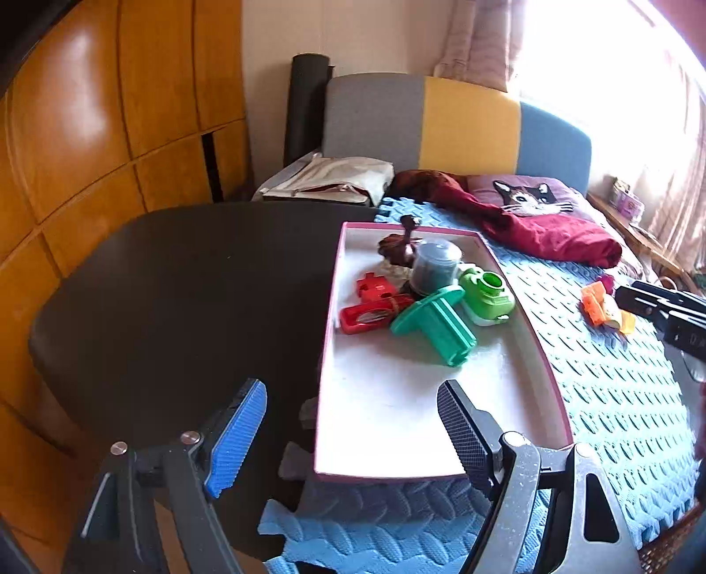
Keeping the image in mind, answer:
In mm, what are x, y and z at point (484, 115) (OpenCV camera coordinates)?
(485, -698, 709)

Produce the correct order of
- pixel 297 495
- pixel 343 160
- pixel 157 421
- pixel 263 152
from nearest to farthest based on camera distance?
pixel 297 495
pixel 157 421
pixel 343 160
pixel 263 152

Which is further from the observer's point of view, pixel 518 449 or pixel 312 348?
pixel 312 348

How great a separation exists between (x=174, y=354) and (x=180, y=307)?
0.081m

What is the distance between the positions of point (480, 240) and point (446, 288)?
0.152 m

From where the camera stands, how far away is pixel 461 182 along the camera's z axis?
0.828 metres

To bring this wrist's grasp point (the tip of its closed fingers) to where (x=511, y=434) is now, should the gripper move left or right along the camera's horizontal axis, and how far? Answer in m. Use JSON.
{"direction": "right", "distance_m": 0.053}

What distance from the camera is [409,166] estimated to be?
34.90 inches

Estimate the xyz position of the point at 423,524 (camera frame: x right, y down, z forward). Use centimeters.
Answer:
(4.8, 14.1, 13.0)

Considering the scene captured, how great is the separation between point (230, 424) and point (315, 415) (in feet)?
0.402

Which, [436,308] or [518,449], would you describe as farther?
[436,308]

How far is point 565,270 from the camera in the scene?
34.7 cm

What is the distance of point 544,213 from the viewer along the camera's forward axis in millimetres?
593

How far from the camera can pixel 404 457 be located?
6.48 inches

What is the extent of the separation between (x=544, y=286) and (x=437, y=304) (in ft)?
0.719

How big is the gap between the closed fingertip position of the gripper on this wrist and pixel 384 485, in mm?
90

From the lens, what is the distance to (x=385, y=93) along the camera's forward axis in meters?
0.761

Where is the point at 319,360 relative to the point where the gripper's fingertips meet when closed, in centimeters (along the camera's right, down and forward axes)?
(-2.8, 1.2, 10.7)

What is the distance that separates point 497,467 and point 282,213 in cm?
51.3

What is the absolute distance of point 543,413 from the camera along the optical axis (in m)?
0.176

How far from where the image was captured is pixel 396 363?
8.73 inches

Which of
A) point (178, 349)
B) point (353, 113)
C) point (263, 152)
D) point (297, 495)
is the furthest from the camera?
point (263, 152)

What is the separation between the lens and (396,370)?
21.6 centimetres

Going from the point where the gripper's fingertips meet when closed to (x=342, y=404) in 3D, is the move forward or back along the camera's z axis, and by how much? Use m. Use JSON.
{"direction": "forward", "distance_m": 0.063}

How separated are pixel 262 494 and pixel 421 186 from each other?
2.384ft

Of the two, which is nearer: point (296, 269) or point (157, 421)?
point (157, 421)

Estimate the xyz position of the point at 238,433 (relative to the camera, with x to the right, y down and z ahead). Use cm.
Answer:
(-3.9, 4.4, 8.2)
